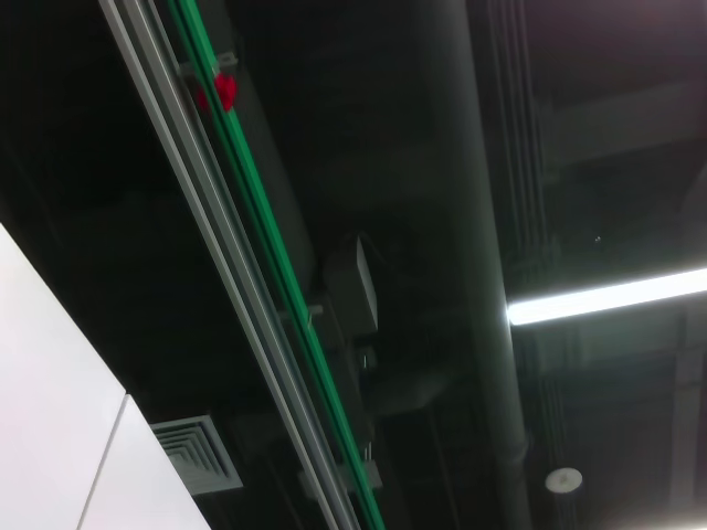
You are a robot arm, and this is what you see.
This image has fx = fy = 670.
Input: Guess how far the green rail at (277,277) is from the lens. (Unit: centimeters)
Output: That's 231.3 cm.
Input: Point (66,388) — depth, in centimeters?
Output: Somewhere near 73.1 cm.
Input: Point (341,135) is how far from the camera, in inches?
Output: 94.0 in.
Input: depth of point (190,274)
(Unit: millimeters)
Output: It's roughly 2488 mm from the lens.
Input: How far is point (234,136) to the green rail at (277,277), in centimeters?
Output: Best guess: 53.7 cm.
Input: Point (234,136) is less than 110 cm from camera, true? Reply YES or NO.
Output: NO.
